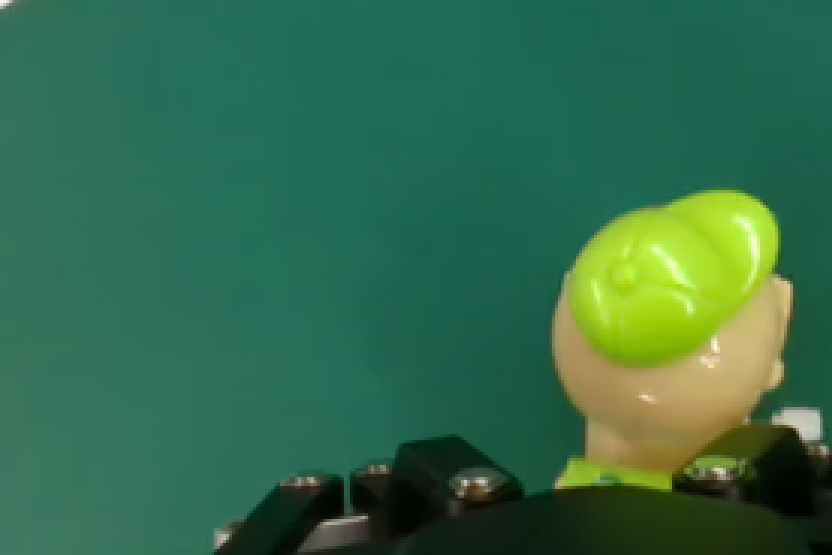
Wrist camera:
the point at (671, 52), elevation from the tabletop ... 0.000 m
